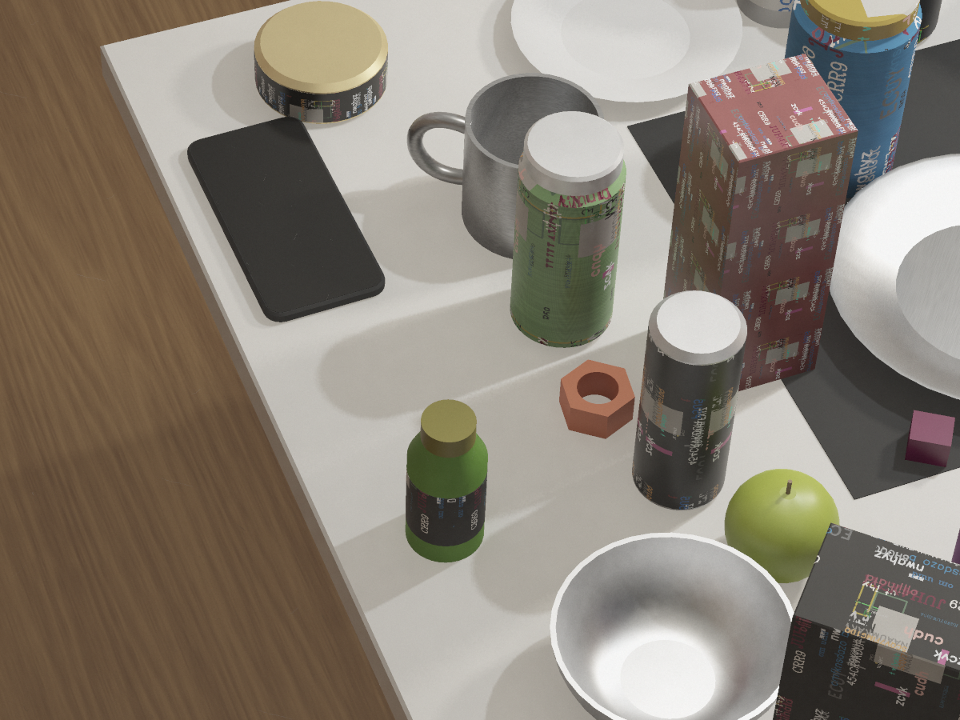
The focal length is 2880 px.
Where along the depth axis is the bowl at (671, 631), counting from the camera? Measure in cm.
approximately 157 cm
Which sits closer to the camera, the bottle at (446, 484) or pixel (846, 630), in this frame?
pixel (846, 630)
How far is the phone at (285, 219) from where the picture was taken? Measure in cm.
approximately 176 cm
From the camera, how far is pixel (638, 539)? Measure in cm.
approximately 156 cm
